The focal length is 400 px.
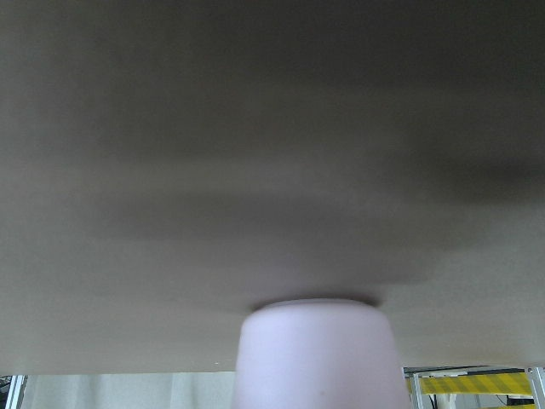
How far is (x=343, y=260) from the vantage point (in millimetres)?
96

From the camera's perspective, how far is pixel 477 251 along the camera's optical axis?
9.2 centimetres

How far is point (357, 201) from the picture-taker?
0.066 metres

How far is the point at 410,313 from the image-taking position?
0.562 feet

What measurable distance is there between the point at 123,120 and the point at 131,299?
0.322 feet

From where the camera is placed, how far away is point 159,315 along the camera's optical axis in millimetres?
159

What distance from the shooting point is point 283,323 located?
0.121 meters

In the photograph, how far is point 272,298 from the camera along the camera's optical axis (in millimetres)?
133

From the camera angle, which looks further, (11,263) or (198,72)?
(11,263)

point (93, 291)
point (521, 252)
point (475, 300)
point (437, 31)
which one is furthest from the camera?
point (475, 300)

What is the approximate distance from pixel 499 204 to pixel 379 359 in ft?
0.212

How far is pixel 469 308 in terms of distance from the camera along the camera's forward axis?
16.4 cm

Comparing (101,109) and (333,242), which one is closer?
(101,109)

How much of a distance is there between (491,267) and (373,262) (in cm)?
3.4

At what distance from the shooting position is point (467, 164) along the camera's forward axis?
0.182ft

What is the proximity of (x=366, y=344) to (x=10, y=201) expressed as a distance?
0.096 m

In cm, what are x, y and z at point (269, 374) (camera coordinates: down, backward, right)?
(4.8, -11.3, -0.1)

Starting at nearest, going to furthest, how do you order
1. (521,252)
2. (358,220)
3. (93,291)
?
(358,220) → (521,252) → (93,291)

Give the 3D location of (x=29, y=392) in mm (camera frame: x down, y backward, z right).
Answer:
(510, -1082, -670)

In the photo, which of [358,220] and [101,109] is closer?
[101,109]

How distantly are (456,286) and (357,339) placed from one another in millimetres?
37

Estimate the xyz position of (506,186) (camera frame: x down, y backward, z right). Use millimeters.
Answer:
(-3, -62, 36)
